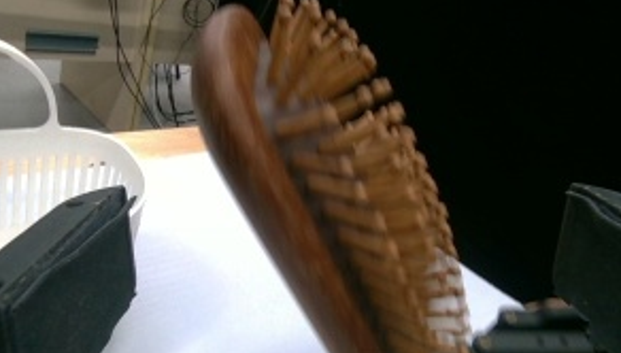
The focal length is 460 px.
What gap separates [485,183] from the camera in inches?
47.88

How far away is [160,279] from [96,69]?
1623 mm

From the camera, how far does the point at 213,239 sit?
411 mm

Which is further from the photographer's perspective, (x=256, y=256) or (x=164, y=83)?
(x=164, y=83)

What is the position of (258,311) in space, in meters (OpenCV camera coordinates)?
(-0.040, 0.103, 0.351)

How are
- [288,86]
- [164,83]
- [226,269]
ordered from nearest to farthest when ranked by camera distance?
[288,86] < [226,269] < [164,83]

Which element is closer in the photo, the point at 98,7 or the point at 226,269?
the point at 226,269

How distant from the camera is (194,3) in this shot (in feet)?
5.240

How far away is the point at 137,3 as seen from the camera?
1456 millimetres

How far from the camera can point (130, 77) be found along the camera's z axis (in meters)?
1.597

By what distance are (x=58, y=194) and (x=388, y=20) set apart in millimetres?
1212

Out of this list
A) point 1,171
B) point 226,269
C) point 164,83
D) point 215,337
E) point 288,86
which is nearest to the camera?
point 288,86

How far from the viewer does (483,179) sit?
1.218 m

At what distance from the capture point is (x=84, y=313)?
7.4cm

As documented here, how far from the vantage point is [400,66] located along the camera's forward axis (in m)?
1.350

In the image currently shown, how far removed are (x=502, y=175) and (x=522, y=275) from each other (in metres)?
0.260

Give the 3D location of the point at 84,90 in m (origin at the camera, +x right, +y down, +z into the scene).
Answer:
(-0.915, -0.348, 1.826)

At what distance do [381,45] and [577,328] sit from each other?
1.261m

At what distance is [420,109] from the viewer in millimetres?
1325

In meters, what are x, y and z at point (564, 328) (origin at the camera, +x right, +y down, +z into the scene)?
(0.112, 0.067, 0.206)

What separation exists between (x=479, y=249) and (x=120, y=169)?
3.705 ft

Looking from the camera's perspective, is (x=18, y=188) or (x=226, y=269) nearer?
(x=18, y=188)

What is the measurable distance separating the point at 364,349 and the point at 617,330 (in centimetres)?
5.4
